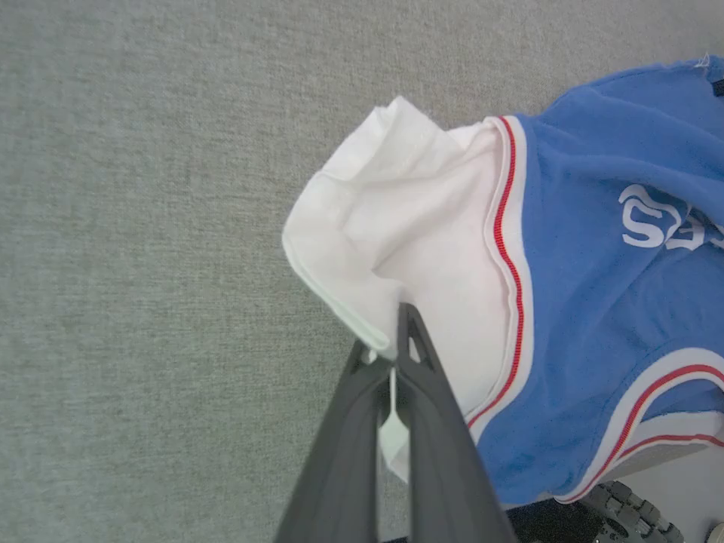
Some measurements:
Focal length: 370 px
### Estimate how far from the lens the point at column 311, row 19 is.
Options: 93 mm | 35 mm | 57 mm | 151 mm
151 mm

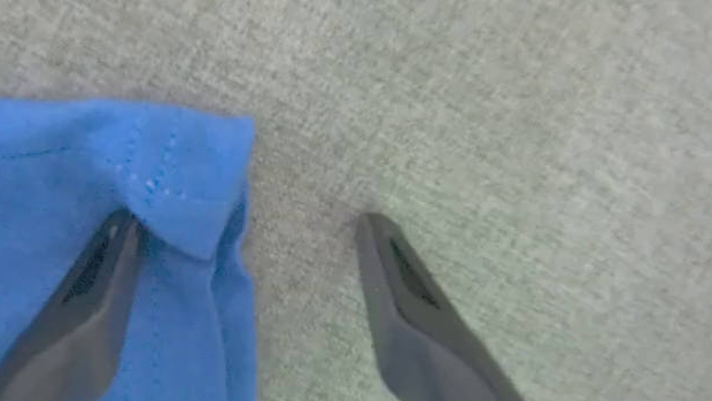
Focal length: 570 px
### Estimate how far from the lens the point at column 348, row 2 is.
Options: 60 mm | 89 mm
89 mm

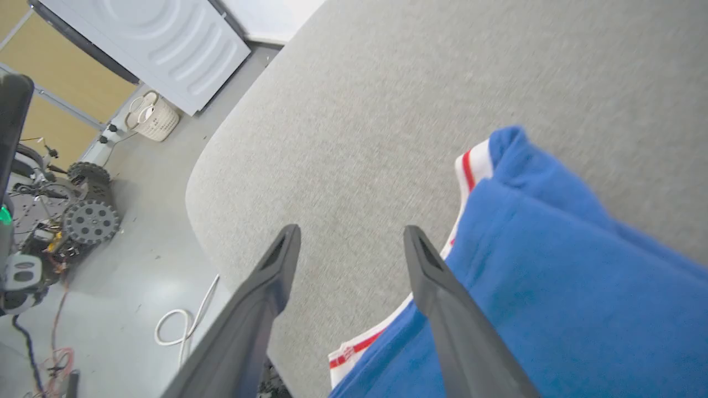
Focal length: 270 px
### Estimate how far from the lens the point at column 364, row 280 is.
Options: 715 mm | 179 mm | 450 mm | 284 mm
179 mm

